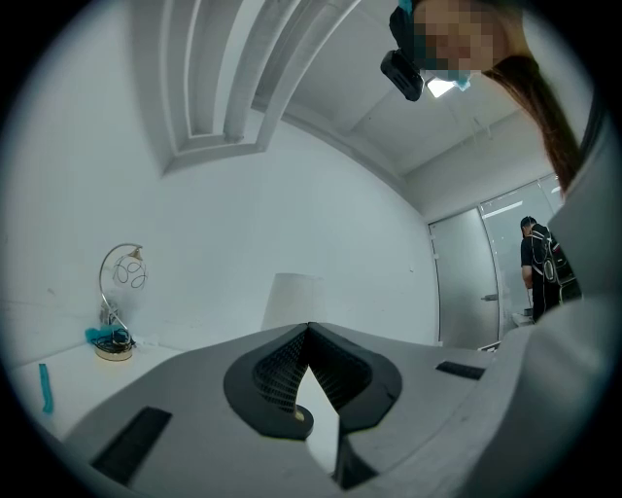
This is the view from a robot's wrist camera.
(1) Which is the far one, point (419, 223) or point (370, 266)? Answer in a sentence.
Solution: Point (419, 223) is the farther one.
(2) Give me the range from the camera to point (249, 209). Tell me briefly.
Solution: Maybe 0.79 m.
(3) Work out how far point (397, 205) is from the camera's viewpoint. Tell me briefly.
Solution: Somewhere near 1.78 m.
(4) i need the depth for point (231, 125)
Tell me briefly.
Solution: Around 0.72 m.
